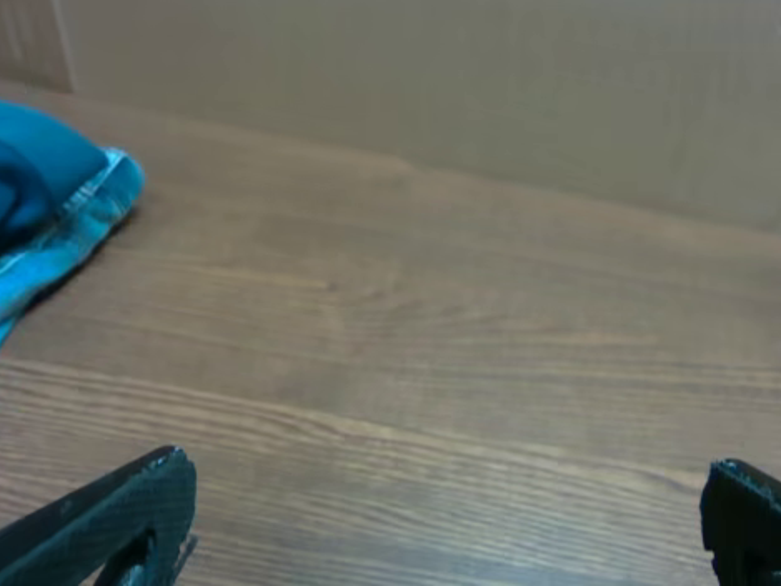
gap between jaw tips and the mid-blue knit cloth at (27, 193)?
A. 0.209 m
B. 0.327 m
B
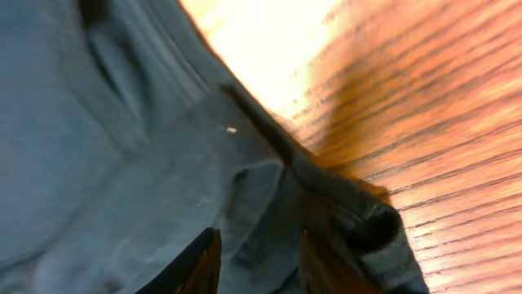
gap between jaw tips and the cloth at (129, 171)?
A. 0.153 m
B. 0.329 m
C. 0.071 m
C
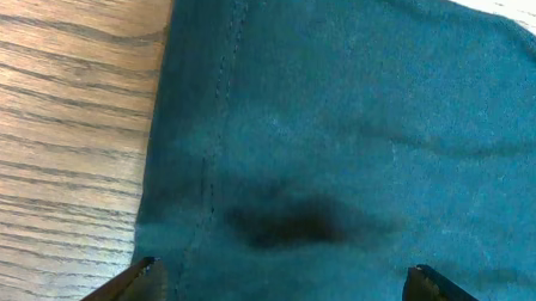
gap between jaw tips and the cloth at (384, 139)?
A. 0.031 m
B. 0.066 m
B
